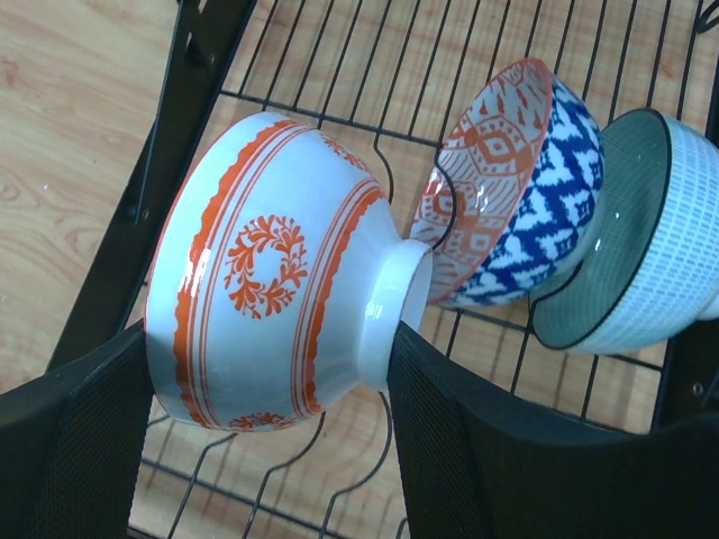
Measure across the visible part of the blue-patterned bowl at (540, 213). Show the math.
Real size ≈ 9.4 cm
Edge pixels: (474, 306), (552, 72)
Size in pixels = √((552 − 474)² + (306 − 72)²) = 247 px
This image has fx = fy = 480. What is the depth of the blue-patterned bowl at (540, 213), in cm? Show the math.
Distance from the camera = focal length × real size / size in pixels = 480 × 9.4 / 247 = 18.3 cm
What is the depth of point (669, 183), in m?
0.168
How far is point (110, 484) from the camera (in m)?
0.106
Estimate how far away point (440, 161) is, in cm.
27.7
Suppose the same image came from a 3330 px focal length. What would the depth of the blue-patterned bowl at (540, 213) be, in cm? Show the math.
Distance from the camera = focal length × real size / size in pixels = 3330 × 9.4 / 247 = 126.7 cm
